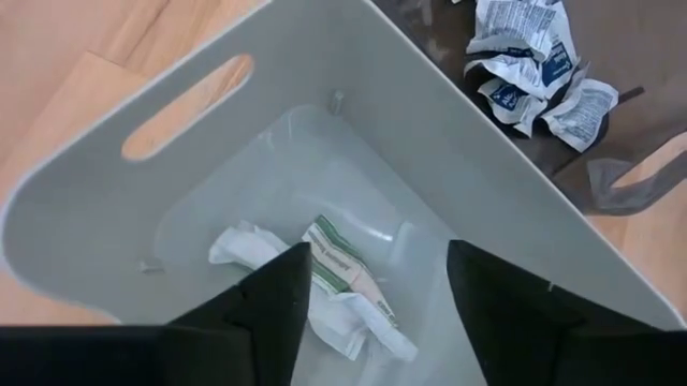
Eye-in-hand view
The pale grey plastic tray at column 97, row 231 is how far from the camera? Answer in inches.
4.8 in.
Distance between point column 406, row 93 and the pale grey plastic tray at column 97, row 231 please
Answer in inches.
5.0 in.
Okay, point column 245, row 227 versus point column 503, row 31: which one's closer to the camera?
Point column 245, row 227.
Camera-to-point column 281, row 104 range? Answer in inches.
7.0 in.
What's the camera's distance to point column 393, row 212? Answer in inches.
7.5 in.
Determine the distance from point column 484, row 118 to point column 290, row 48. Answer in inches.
3.2 in.
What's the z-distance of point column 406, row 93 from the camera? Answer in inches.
5.6 in.
